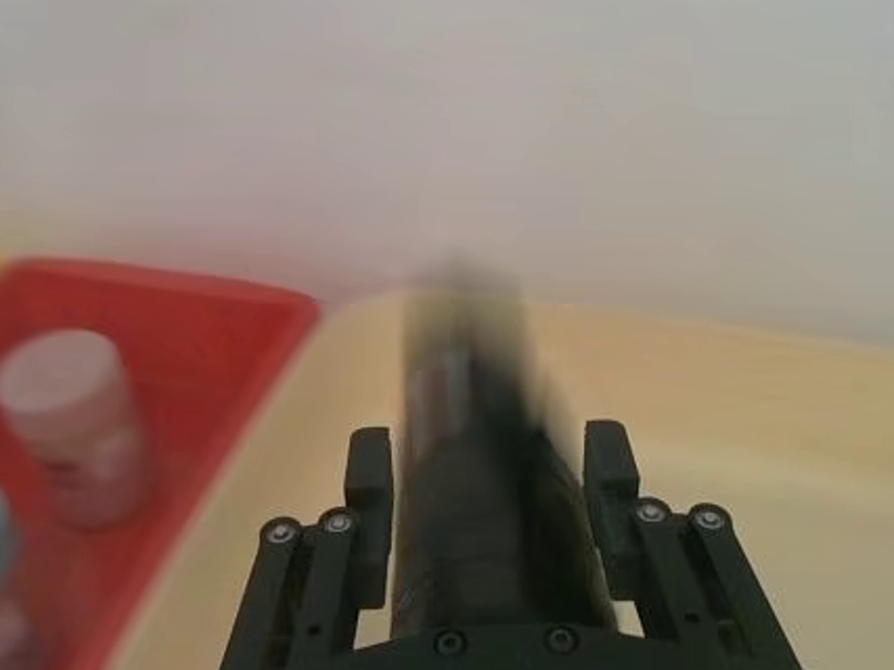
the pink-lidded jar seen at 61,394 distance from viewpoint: 39.7 cm
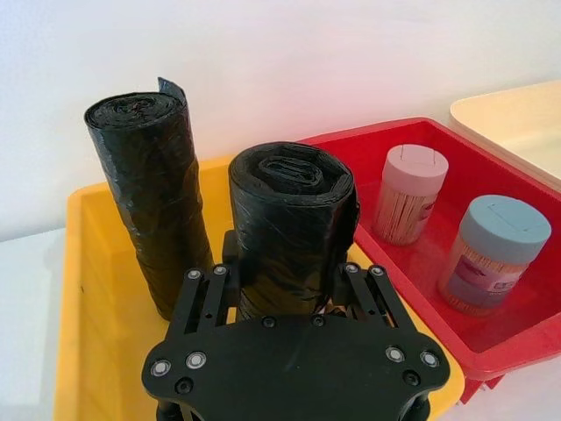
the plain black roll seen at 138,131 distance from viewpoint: 16.6 cm
